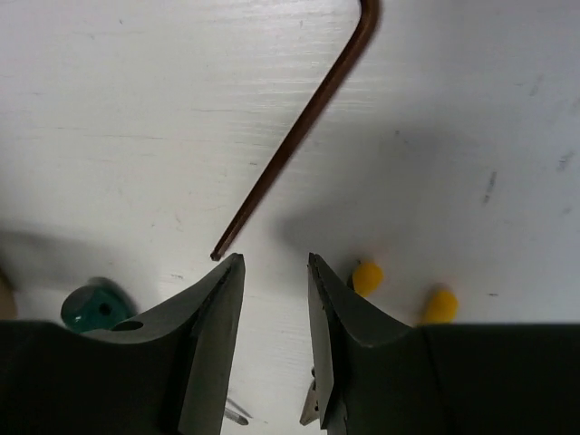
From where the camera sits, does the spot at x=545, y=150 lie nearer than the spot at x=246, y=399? yes
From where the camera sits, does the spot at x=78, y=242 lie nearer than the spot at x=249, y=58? no
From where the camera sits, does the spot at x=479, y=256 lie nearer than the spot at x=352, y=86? no
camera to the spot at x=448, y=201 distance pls about 14.3 cm
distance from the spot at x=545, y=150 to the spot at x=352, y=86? about 7.1 cm
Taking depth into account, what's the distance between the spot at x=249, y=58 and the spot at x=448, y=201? about 9.6 cm
